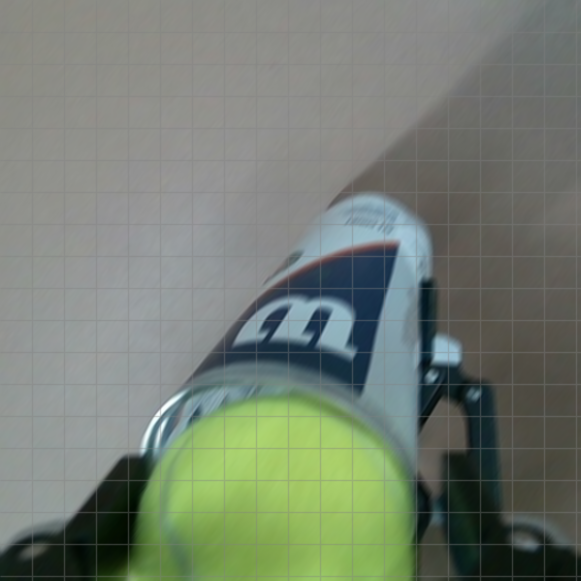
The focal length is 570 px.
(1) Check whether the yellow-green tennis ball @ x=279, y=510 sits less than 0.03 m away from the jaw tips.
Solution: No
